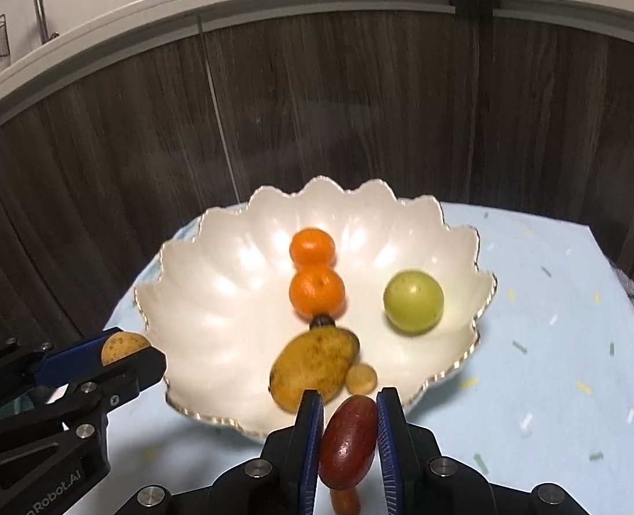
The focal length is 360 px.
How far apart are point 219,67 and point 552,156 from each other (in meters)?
0.49

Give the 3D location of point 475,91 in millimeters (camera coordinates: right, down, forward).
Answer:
(277, -311, 555)

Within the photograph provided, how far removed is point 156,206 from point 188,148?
0.348ft

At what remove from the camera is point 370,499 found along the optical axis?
0.18m

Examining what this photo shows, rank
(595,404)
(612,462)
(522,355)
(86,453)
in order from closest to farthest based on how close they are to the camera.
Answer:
(86,453) < (612,462) < (595,404) < (522,355)

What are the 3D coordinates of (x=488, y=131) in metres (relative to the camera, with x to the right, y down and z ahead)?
(0.299, -0.236, 0.564)

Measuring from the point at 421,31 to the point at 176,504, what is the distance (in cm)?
62.1

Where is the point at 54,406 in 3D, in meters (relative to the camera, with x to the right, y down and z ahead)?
(-0.098, 0.049, 0.096)

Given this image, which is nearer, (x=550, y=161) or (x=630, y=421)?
(x=630, y=421)

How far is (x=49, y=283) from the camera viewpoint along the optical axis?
519 millimetres

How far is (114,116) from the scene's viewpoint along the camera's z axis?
16.83 inches

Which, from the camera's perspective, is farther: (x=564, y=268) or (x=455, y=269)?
(x=564, y=268)

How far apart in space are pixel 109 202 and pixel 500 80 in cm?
65.2

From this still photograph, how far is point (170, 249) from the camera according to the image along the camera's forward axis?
318 mm

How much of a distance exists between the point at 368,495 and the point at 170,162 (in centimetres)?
49.5

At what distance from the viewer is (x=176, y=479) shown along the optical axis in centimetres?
20.5

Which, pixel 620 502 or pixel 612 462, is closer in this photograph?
pixel 620 502

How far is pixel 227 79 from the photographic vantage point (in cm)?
45.3

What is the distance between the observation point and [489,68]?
1.639ft

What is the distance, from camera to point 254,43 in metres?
0.43

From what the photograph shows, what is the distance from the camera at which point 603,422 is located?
180 mm

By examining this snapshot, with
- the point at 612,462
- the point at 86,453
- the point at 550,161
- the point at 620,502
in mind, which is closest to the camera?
the point at 86,453

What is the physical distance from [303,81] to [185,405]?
0.46 metres
